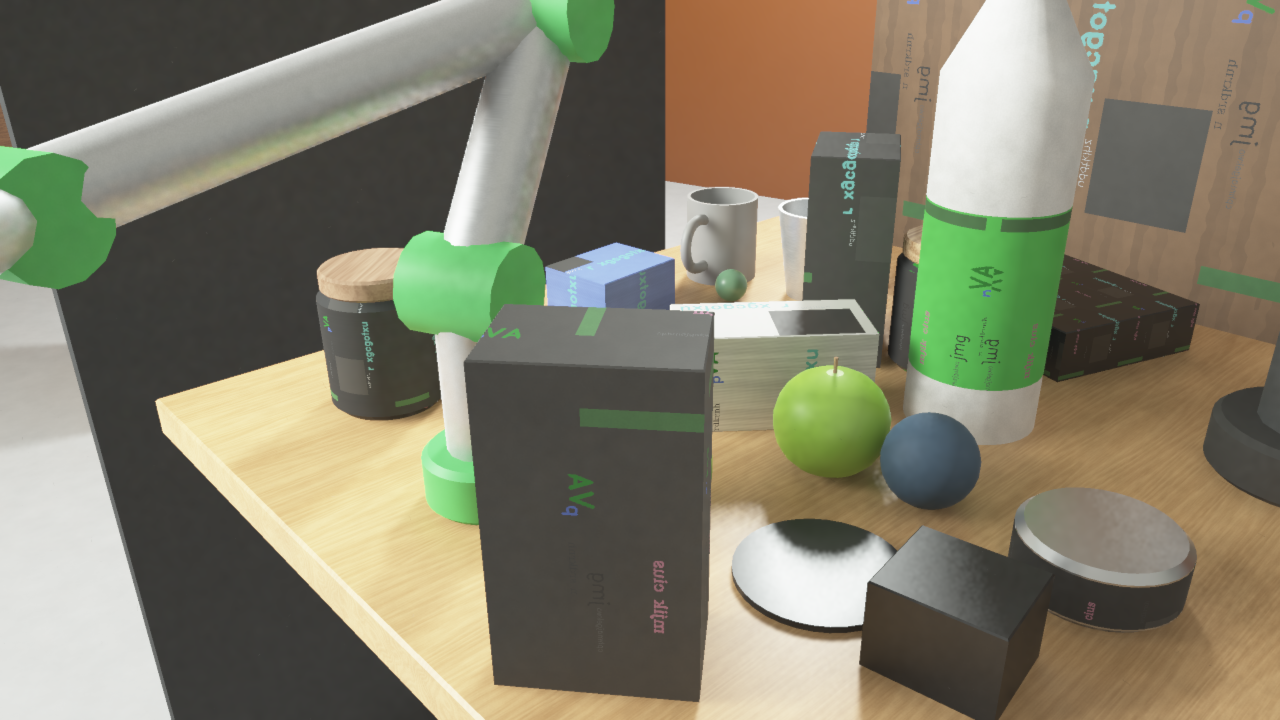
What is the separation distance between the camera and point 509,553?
1.360ft

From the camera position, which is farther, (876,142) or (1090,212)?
(1090,212)

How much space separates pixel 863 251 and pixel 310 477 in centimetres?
41.8

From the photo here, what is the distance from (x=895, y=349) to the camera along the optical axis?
748 mm

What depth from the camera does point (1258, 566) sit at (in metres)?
0.521

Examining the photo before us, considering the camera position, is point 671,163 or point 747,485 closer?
point 747,485

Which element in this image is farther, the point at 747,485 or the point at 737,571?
the point at 747,485

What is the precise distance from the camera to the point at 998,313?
60.6cm

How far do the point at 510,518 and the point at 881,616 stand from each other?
0.566ft

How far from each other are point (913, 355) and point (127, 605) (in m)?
1.398

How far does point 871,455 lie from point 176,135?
40.9cm

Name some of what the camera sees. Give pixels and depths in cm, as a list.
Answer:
- mug (719,233): 90.8 cm

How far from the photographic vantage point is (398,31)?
0.499m

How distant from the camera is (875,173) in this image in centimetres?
69.6

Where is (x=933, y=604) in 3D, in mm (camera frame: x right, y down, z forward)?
(127, 106, 421)

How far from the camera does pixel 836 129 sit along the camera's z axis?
138.42 inches

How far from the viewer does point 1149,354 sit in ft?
2.493

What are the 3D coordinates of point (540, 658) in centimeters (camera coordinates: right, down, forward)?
(-4.5, 13.4, 43.6)
